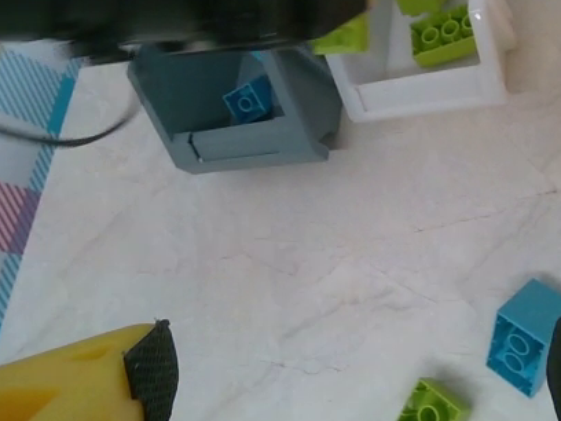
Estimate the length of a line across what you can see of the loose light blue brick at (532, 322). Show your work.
Physical span ≈ 6.3 cm
Edge pixels: (503, 379), (552, 285)
Span in pixels = √((552 - 503)² + (379 - 285)²) = 106 px
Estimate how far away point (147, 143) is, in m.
0.595
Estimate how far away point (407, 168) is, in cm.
40.7
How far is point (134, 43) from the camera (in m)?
0.192
